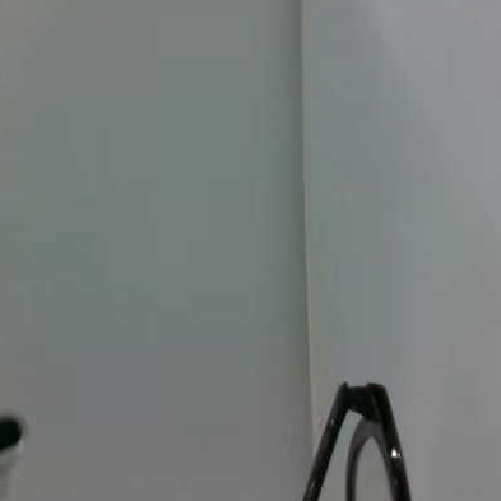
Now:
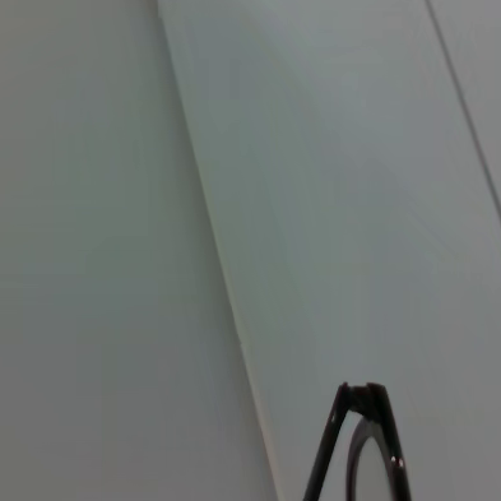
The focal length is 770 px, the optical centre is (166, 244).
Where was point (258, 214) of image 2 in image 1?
[349, 258]
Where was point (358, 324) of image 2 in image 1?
[426, 384]
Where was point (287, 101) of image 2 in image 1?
[401, 159]
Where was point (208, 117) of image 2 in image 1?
[320, 157]
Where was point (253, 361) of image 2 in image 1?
[314, 393]
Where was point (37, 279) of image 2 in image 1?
[131, 275]
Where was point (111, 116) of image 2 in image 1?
[229, 138]
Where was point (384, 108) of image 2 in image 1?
[494, 189]
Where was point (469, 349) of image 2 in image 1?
out of view
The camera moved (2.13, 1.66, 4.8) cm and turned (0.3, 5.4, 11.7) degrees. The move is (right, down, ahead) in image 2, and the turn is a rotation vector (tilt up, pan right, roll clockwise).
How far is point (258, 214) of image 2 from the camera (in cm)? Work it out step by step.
In image 1: (349, 258)
Lens distortion: small
Corrected for the turn = (349, 258) rotated by (-0.3, -5.4, -11.7) degrees = (274, 232)
Disparity in y = 232 - 214 = 18 px
Pixels from centre = 232 - 244 = -12 px
Depth = (focal length · move down - pixels from centre · move ahead) / disparity = (770 · 1.66 - (-12) · 4.8) / 18 = (1278.2 - (-57.6)) / 18 = 1335.8 / 18 = 74.2 cm
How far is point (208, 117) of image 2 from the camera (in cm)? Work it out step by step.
In image 1: (320, 157)
Lens distortion: small
Corrected for the turn = (320, 157) rotated by (-0.3, -5.4, -11.7) degrees = (226, 140)
Disparity in y = 140 - 117 = 23 px
Pixels from centre = 140 - 244 = -104 px
Depth = (focal length · move down - pixels from centre · move ahead) / disparity = (770 · 1.66 - (-104) · 4.8) / 23 = (1278.2 - (-499.2)) / 23 = 1777.4 / 23 = 77.3 cm
